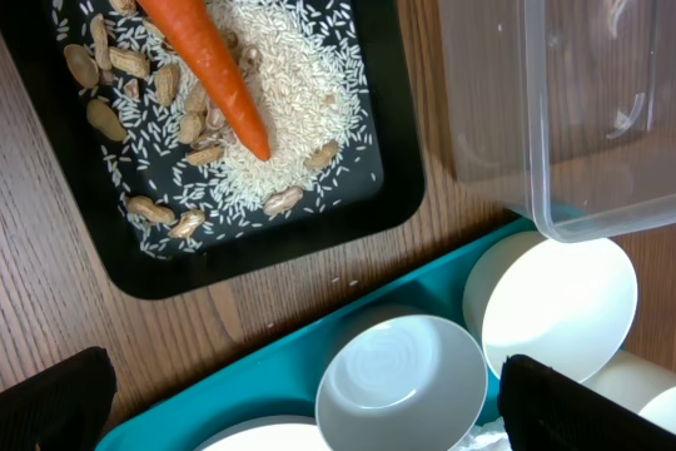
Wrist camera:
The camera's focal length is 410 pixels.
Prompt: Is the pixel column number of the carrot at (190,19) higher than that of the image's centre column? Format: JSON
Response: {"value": "no"}

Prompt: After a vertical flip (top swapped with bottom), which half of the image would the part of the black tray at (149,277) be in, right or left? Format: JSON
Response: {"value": "left"}

